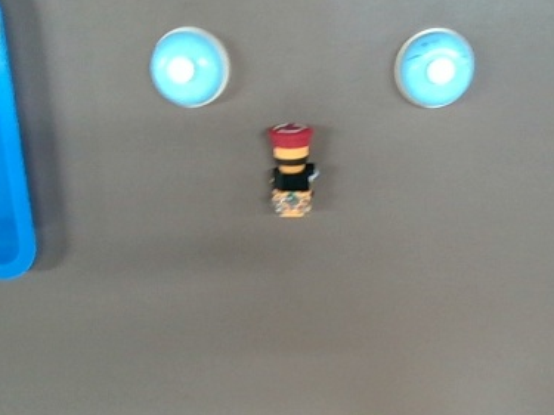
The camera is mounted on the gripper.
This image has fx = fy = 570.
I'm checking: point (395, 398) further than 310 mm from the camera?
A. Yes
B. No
A
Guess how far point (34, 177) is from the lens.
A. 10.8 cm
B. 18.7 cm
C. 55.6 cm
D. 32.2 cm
C
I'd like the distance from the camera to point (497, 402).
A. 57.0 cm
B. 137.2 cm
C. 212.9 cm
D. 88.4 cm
A
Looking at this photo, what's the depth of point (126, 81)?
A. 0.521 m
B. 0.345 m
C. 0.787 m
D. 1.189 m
A
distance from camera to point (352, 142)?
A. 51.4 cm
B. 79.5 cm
A
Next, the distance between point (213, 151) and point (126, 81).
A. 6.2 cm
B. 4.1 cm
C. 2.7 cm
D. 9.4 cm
D
